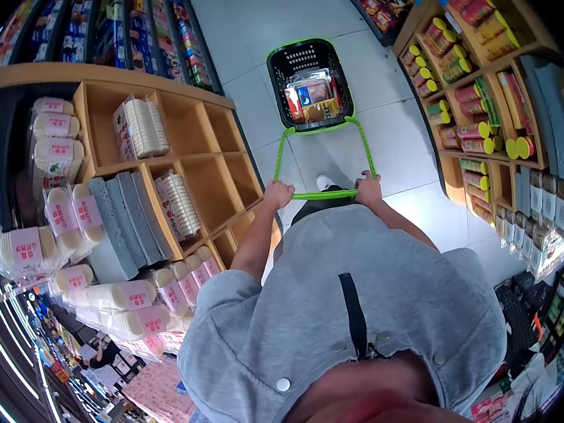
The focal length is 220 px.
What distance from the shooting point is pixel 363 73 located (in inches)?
45.19

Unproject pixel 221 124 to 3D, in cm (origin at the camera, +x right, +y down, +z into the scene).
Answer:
(-40.3, -59.0, 134.4)

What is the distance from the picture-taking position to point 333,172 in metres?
1.385

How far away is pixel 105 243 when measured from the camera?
0.452 metres

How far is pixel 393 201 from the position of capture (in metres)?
1.220

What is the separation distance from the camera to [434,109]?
36.00 inches

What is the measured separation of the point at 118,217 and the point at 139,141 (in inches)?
10.72

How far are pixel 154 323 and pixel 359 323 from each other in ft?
1.816

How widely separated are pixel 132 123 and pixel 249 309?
27.97 inches

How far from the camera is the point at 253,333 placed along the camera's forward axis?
21.2cm

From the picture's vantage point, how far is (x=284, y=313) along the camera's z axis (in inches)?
9.63

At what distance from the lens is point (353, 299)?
23.9 centimetres

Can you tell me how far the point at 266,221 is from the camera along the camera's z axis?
0.571 meters

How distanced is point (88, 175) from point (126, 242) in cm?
23.4

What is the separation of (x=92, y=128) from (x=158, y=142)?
0.985ft

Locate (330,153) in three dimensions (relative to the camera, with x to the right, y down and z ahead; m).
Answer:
(0.317, -0.382, 1.371)

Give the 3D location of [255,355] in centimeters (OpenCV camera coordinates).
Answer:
(-2.6, 15.2, 19.1)

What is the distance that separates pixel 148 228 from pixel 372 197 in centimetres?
67.9

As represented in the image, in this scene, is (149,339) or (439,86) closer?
(149,339)
